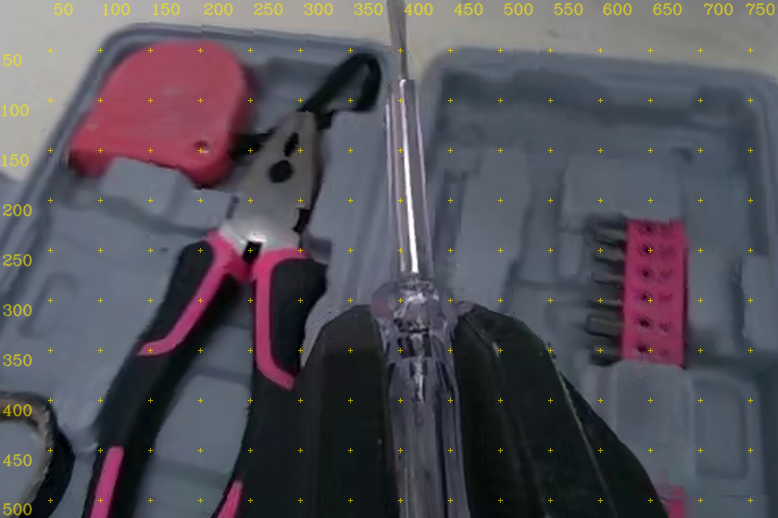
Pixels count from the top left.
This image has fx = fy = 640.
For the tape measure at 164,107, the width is 2.3 in.
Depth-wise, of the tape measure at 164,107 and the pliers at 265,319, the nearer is the pliers.
